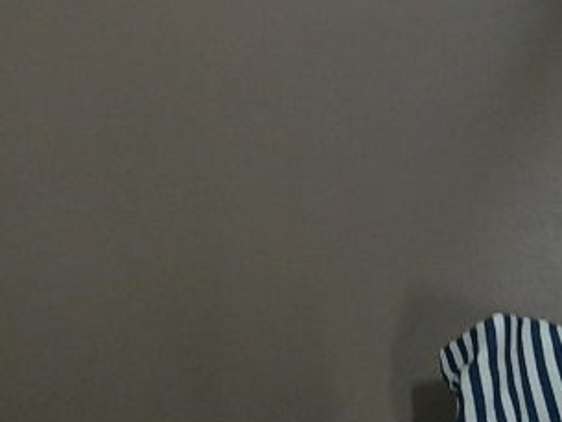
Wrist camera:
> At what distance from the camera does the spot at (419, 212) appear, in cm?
30.0 cm or so.
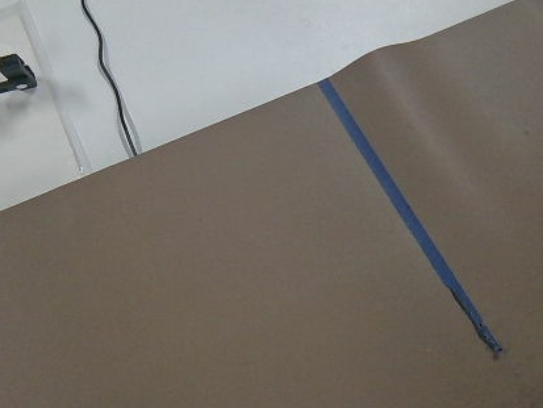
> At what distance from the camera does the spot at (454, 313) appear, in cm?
43.9 cm or so.
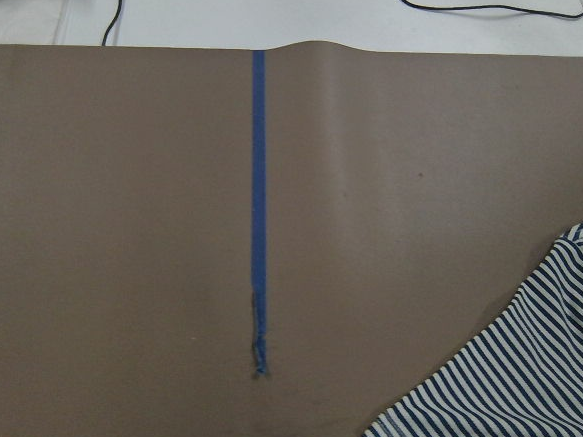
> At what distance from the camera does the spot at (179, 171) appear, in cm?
33.7 cm or so.
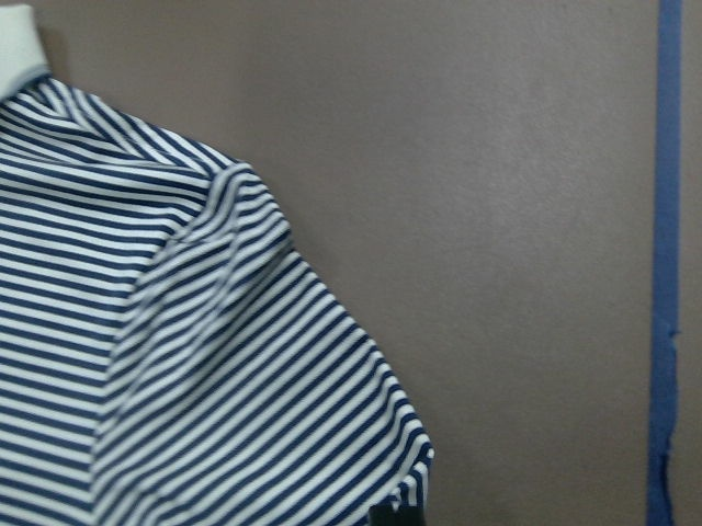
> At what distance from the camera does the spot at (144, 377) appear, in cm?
20.2 cm or so.
